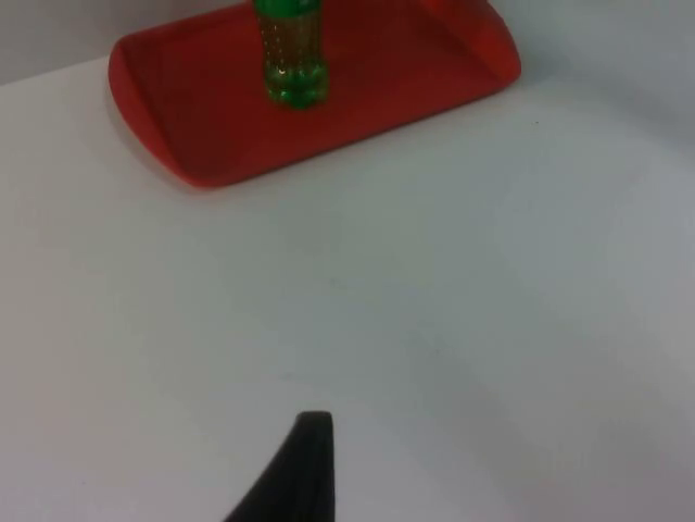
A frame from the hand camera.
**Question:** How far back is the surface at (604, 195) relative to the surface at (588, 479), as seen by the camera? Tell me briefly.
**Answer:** Just about 15.3 cm.

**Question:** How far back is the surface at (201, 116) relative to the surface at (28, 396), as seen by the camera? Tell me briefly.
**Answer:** Just about 18.1 cm.

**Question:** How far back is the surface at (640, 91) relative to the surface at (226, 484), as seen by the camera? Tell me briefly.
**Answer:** Just about 23.8 cm.

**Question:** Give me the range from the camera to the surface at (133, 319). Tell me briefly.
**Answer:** That's 48.7 cm.

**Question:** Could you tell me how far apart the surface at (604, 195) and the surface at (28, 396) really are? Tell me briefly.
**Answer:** Best guess: 46.3 cm.

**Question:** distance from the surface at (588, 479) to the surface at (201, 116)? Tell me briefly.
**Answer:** Around 45.1 cm, point to point.

